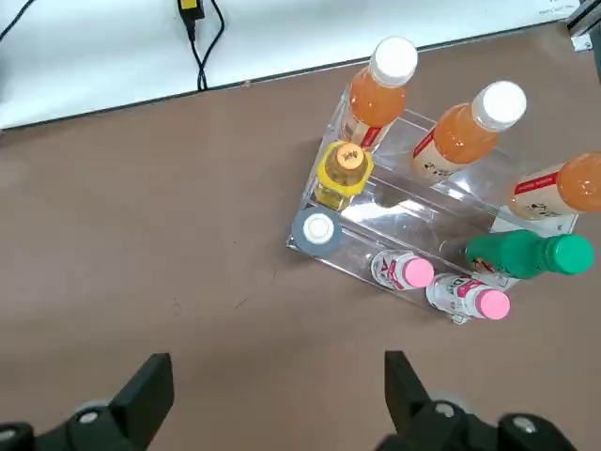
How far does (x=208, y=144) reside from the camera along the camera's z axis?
2.318 feet

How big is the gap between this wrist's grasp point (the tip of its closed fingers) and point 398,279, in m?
0.387

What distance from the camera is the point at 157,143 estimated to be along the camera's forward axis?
2.325 ft

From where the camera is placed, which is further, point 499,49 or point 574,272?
point 499,49

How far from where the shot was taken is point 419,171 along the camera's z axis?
19.03 inches

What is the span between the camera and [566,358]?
2.174 ft

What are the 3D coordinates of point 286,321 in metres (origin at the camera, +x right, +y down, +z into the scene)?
(-0.028, 0.176, 0.677)

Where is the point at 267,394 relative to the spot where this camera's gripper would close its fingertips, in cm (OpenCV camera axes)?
(-5.5, 25.3, 51.1)

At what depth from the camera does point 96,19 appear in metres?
0.731

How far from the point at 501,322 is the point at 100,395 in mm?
760

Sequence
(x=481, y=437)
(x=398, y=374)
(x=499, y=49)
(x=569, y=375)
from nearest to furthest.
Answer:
(x=481, y=437), (x=398, y=374), (x=569, y=375), (x=499, y=49)

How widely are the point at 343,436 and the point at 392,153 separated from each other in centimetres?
51.0

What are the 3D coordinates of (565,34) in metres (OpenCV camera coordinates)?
(0.517, -0.377, 0.708)

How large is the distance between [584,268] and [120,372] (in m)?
0.738

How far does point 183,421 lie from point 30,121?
2.148 feet

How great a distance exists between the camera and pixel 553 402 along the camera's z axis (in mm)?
657

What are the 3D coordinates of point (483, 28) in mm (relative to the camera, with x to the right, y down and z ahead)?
(359, -393, 714)

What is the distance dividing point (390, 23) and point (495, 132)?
0.505 meters

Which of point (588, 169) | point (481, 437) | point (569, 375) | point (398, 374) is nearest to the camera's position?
point (481, 437)

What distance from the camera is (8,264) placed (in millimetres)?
692

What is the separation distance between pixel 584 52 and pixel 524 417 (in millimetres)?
878

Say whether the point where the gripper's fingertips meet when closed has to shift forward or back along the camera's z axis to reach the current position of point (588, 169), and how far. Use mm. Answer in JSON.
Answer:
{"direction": "forward", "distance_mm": 216}

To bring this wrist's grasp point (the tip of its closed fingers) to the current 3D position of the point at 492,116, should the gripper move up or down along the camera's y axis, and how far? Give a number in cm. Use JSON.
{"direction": "up", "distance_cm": 14.9}

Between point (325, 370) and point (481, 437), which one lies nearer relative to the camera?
point (481, 437)

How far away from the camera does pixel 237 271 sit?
0.686 m

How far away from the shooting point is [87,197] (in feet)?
2.302

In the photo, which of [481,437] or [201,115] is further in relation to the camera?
[201,115]
